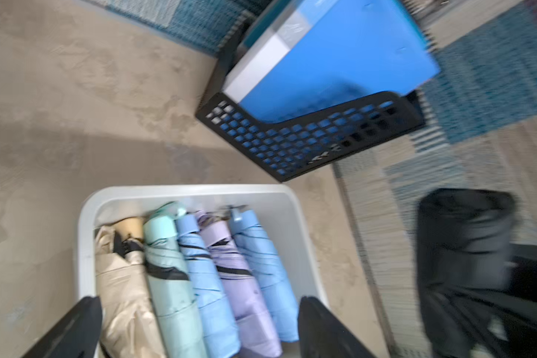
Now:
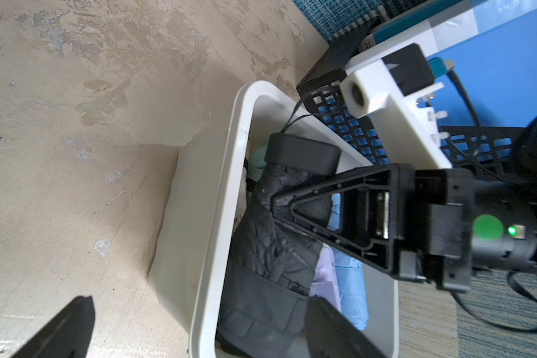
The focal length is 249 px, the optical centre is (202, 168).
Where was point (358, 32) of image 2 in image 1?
[236, 38]
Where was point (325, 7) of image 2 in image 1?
[198, 28]
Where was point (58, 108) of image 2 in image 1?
out of view
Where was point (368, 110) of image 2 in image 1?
moved
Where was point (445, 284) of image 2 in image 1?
moved
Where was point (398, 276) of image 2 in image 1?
moved
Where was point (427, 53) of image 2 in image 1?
[283, 53]
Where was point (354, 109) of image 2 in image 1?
moved
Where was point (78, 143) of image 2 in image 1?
out of view
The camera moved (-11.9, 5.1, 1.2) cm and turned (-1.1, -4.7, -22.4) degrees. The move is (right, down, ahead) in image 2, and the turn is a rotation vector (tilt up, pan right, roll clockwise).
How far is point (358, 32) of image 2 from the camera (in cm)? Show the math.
Same point in image 1: (236, 38)
Lens distortion: small, but non-square pixels can throw off triangulation
Depth by eye ≈ 53.0 cm
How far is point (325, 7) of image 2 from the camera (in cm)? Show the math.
Same point in image 1: (198, 28)
Lens distortion: small, but non-square pixels can throw off triangulation
Depth by eye ≈ 55.2 cm
